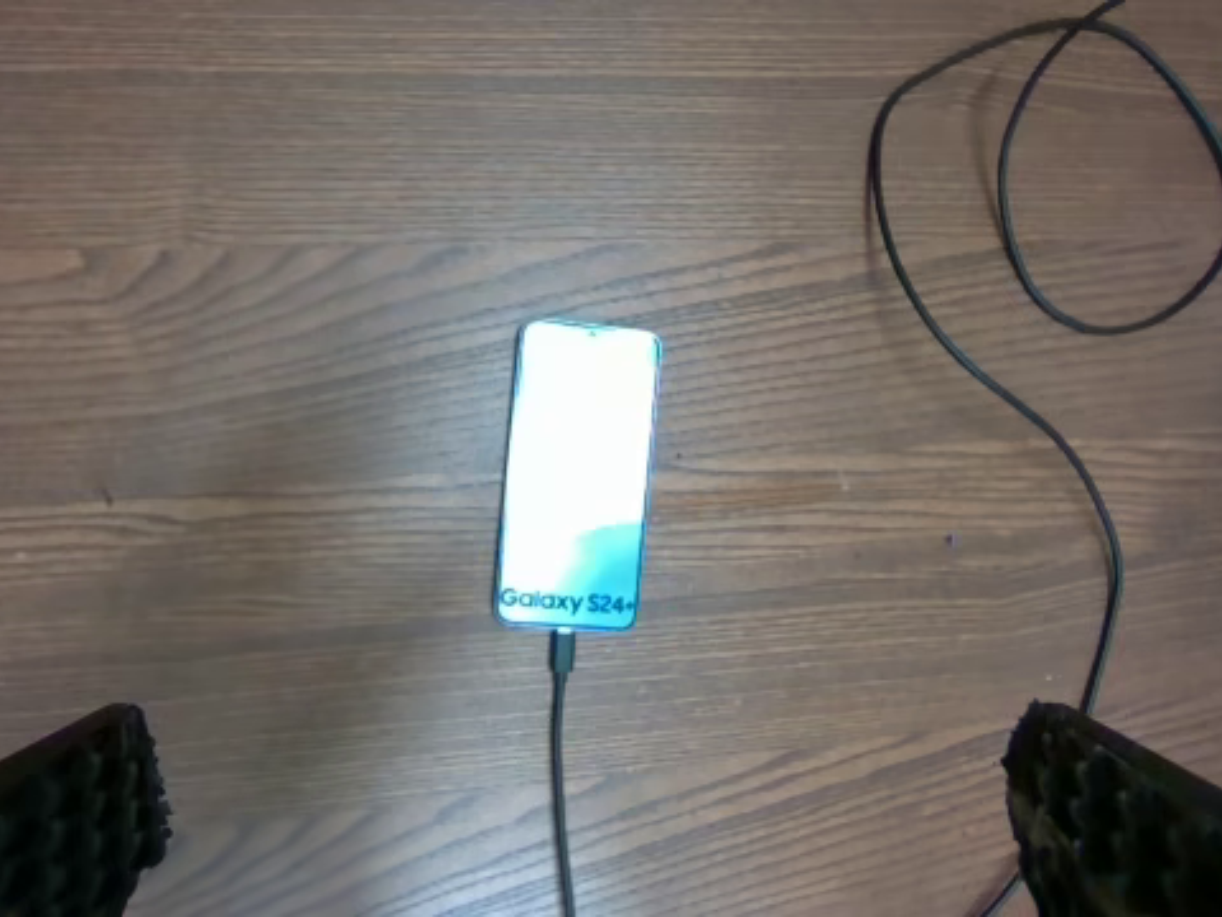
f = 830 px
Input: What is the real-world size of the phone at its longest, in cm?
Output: 15.8 cm
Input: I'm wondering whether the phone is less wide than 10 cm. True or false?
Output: True
